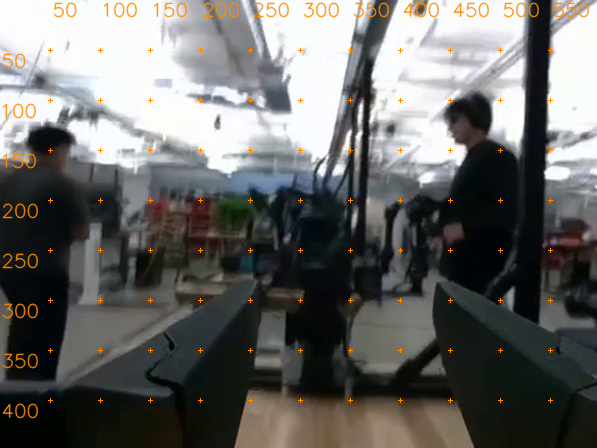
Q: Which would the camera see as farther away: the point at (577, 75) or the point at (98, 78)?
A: Between the point at (577, 75) and the point at (98, 78), the one lying at greater depth is the point at (98, 78).
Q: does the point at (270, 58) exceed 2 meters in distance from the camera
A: yes
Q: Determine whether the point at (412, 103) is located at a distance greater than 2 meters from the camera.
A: yes
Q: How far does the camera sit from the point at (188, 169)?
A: From where the picture was taken, the point at (188, 169) is about 5.34 meters away.
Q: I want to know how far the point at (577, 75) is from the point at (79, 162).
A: The point at (577, 75) and the point at (79, 162) are 5.56 meters apart.
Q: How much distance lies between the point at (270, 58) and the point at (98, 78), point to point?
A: Measured in 3D, the distance from the point at (270, 58) to the point at (98, 78) is 2.10 meters.
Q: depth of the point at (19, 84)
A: The camera is separated from the point at (19, 84) by 4.87 meters.
